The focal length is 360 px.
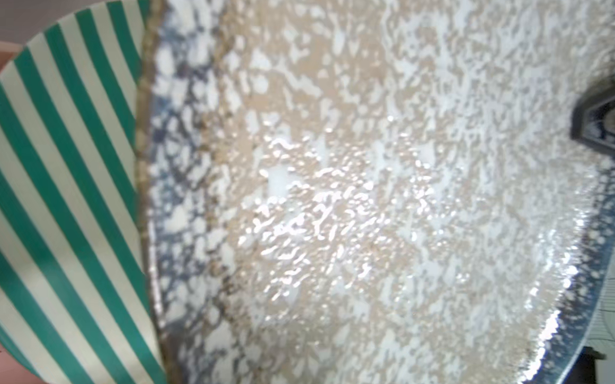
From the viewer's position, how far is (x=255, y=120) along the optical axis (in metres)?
0.080

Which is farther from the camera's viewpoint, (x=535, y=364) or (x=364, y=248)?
(x=535, y=364)

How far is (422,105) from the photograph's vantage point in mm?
127

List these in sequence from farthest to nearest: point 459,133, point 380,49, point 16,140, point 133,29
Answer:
point 133,29, point 16,140, point 459,133, point 380,49

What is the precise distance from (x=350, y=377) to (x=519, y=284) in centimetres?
12.0

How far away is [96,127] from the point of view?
0.642ft

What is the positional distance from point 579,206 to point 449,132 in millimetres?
126

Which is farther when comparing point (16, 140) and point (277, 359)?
point (16, 140)

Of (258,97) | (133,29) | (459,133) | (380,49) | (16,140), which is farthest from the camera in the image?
(133,29)

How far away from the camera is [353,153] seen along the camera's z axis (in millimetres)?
108

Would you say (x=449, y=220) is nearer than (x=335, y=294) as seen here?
No

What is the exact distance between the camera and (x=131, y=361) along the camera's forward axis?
8.70 inches

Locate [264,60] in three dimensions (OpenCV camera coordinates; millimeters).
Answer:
(-10, -27, 80)

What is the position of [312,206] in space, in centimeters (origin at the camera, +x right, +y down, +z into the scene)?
(0.1, 0.4, 9.8)

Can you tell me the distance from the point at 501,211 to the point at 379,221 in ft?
0.269

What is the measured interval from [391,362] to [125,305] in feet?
0.564

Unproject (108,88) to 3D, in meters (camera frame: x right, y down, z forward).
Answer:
(-0.119, -0.058, 0.200)

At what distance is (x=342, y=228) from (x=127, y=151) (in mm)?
164

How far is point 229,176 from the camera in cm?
7.5

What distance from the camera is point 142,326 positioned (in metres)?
0.226

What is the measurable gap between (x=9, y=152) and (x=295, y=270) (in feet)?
0.551

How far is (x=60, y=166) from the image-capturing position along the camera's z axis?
0.181 meters

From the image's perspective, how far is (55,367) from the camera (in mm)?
182
